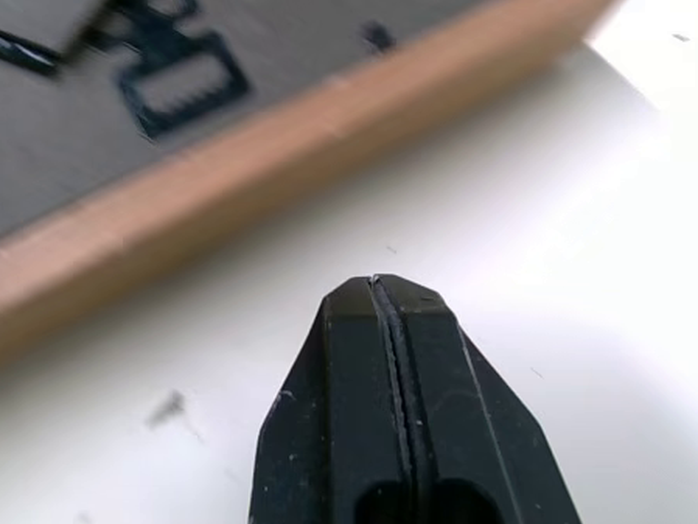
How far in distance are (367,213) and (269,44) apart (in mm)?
36

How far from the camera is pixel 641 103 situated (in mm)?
133

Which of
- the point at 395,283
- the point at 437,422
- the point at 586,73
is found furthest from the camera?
the point at 586,73

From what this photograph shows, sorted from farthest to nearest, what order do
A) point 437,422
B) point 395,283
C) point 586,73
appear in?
point 586,73 → point 395,283 → point 437,422

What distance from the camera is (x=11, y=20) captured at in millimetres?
105

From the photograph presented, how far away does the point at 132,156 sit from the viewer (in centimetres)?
10.0

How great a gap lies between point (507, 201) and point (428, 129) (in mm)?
21

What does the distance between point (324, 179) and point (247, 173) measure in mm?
20

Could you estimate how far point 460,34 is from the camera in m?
0.112

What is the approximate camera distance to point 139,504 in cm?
9.3

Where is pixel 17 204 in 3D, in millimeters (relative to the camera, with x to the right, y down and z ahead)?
(-53, -9, 94)

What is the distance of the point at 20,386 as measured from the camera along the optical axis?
3.88 inches

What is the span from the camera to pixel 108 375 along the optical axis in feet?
0.330

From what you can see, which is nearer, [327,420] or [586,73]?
[327,420]

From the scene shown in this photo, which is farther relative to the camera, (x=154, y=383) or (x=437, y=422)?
(x=154, y=383)

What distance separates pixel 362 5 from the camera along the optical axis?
4.51 inches

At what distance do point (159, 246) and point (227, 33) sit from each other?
4.3cm

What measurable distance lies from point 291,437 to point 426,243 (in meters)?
0.059

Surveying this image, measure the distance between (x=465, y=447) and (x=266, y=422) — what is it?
21 millimetres

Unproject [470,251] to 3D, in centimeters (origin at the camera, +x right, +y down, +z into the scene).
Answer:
(2.3, -0.2, 11.6)

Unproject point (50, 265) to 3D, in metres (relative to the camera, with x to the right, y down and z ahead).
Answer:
(-0.044, 0.001, 0.088)

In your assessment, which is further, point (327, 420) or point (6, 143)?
point (6, 143)

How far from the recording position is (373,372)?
0.230ft
